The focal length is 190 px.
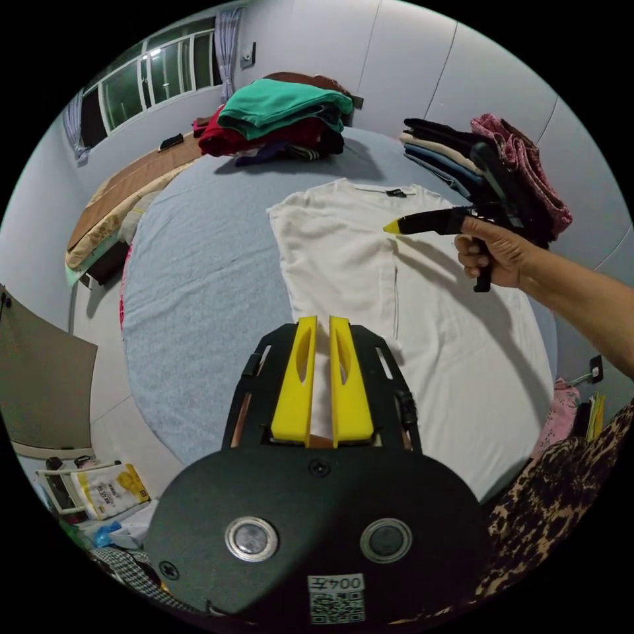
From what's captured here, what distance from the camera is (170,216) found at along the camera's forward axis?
0.957 feet

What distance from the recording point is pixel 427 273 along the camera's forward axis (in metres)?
0.292

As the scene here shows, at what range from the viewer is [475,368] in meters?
0.238

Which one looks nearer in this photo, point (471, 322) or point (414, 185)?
point (471, 322)

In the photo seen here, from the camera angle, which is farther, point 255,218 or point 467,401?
point 255,218

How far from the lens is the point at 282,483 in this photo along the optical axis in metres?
0.042

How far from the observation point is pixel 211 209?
305 mm

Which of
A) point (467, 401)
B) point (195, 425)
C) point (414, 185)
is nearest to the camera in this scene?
point (195, 425)

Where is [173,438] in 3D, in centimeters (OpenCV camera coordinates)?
(-18.8, 14.9, 16.5)

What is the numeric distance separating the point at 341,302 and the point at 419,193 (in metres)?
0.436

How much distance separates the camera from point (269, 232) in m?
0.287

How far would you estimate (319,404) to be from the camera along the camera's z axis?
19.9 cm

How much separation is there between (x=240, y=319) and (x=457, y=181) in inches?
32.14

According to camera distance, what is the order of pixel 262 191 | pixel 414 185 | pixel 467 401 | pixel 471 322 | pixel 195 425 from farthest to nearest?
pixel 414 185, pixel 262 191, pixel 471 322, pixel 467 401, pixel 195 425

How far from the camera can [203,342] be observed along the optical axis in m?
0.215

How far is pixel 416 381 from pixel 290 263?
0.242 m

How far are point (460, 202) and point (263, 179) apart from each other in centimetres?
62.9

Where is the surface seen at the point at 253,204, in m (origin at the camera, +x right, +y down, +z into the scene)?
(-0.134, -0.237, 0.316)

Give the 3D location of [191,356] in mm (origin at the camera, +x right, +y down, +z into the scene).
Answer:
(-168, 45, 206)

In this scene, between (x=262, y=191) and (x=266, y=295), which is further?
(x=262, y=191)

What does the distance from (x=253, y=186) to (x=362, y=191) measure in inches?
9.75

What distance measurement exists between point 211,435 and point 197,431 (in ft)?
0.068

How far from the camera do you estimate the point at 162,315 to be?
21.8cm
